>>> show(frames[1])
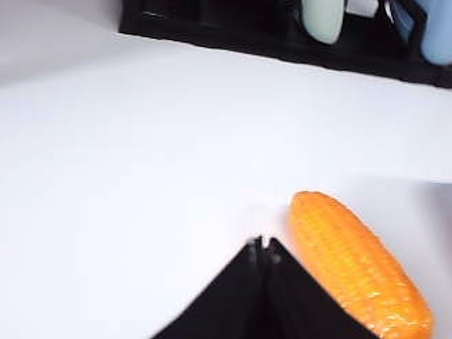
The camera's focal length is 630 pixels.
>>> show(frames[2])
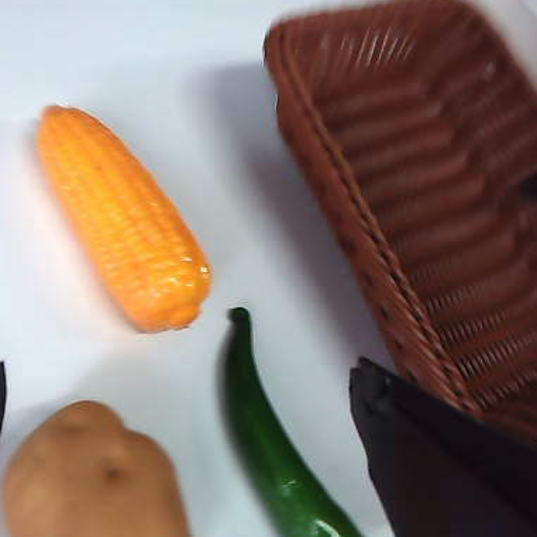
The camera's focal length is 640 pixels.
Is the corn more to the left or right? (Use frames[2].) left
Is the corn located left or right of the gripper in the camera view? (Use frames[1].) right
